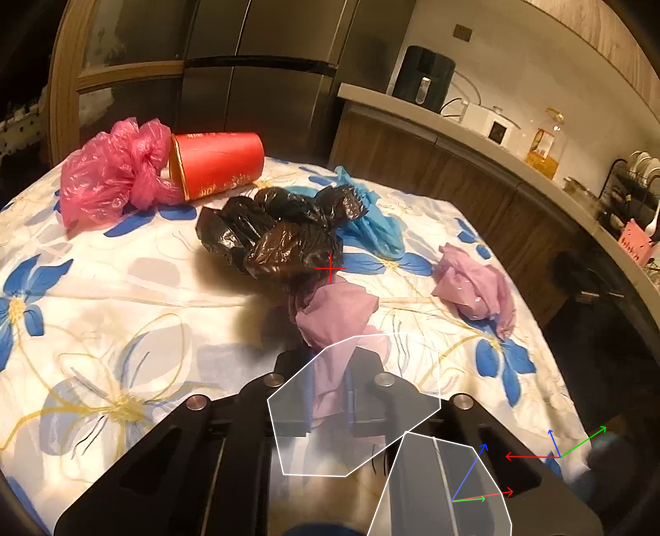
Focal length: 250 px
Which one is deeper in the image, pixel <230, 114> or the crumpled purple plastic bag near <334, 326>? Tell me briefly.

Pixel <230, 114>.

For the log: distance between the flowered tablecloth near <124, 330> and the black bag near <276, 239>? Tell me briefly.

My estimate is 9.6 centimetres.

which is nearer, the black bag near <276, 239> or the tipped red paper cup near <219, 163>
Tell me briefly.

Pretty sure it's the black bag.

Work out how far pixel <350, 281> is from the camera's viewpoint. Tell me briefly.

I'd say 17.3 centimetres.

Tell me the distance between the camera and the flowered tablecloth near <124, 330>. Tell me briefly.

9.8 centimetres from the camera.

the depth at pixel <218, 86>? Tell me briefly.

69.9 centimetres, roughly.

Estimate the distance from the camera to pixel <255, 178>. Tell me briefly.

23.6 centimetres, roughly.

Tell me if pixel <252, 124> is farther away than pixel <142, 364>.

yes

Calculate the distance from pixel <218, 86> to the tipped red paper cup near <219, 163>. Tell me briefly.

Around 83.5 centimetres.

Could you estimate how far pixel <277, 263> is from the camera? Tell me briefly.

The camera is 11.1 centimetres from pixel <277, 263>.

